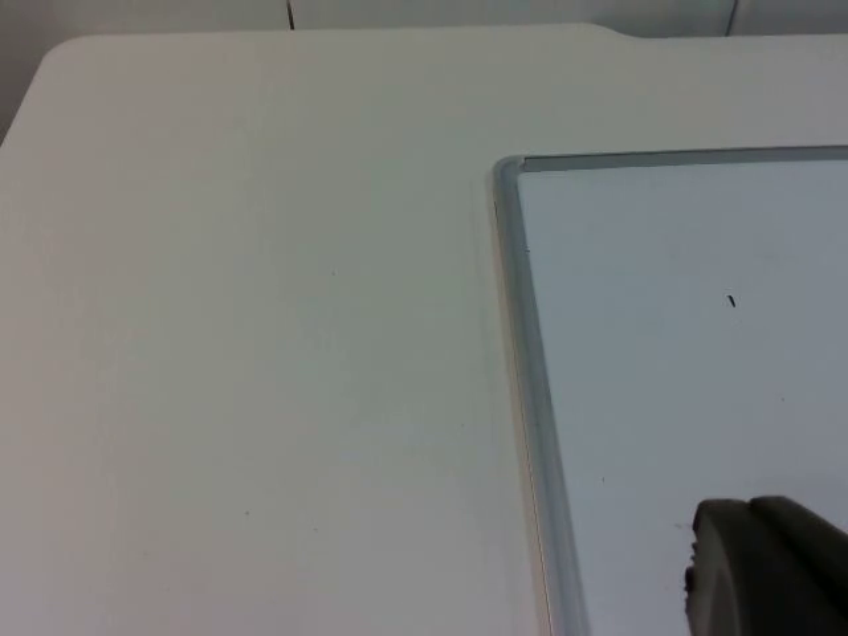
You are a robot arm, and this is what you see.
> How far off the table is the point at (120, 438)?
0mm
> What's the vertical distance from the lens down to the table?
376mm
